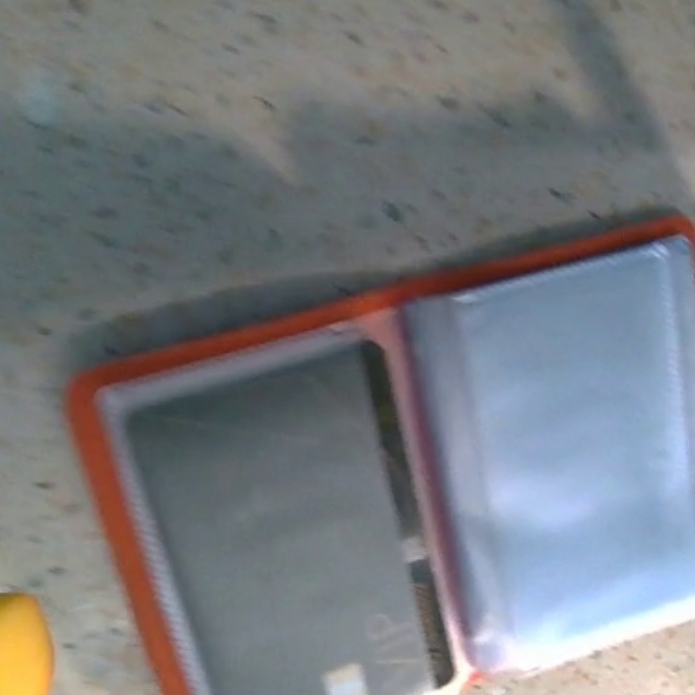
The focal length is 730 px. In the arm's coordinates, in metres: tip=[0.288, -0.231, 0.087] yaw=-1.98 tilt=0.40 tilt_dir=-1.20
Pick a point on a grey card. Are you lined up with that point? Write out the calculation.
Grey card: pixel (287, 550)
Going straight down, the gripper lands at: (318, 479)
Offset right in the picture ≈ -0.007 m
Offset up in the picture ≈ -0.015 m
Picture right, in the arm's axes = (cos(yaw), sin(yaw)) = (cos(-1.98), sin(-1.98)) = (-0.398, -0.917)
Picture up, in the arm's axes = (-sin(yaw), cos(yaw)) = (0.917, -0.398)
Move = offset right × picture right + offset up × picture up = -0.007 × (-0.398, -0.917) + (-0.015) × (0.917, -0.398) = (-0.011, 0.012) m
Goal = tip + move = (0.288, -0.231) + (-0.011, 0.012) = (0.277, -0.219) m
Distance to move = √((-0.011)² + 0.012²) = 0.016 m
Lined up (within 0.02 m)? 0.016 < 0.02, so yes
